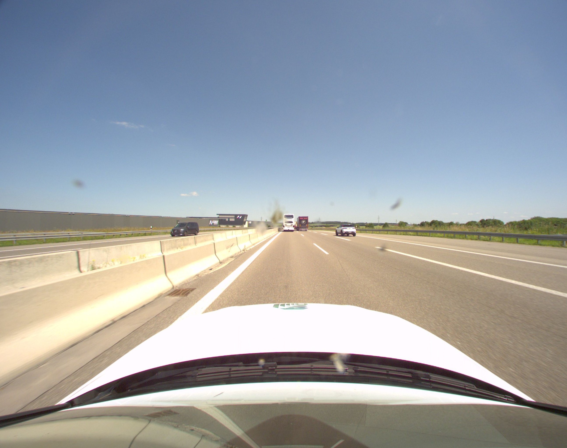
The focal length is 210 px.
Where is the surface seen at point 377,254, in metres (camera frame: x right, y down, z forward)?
(4.44, 1.53, 10.48)

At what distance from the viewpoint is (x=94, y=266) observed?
5711 mm

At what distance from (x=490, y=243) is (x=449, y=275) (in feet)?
45.0

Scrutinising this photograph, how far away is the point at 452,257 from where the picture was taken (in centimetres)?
921

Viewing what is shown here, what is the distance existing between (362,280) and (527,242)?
18.2m

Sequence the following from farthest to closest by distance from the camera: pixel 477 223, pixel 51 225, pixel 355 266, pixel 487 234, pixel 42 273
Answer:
1. pixel 51 225
2. pixel 477 223
3. pixel 487 234
4. pixel 355 266
5. pixel 42 273

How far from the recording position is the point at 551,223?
18226 mm

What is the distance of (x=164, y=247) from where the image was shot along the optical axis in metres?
9.22

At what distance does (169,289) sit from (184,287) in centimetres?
33

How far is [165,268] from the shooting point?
5157mm

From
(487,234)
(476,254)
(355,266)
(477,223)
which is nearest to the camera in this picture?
(355,266)

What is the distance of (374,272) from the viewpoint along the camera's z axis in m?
6.55

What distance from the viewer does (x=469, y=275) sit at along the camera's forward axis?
608 cm

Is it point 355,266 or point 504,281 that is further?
point 355,266

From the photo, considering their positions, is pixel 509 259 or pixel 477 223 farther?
pixel 477 223

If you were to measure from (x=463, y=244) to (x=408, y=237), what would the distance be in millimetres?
7923

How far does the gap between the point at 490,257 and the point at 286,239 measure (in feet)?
51.7

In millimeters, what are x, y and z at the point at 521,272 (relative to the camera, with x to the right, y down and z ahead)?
(7058, 1481, 6401)

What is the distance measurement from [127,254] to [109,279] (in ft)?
13.8

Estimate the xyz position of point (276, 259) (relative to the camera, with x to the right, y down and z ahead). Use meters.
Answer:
(-0.48, 1.59, 9.20)

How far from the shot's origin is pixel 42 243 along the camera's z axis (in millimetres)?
18183

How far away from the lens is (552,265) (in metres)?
7.30

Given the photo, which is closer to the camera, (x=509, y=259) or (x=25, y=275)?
(x=25, y=275)
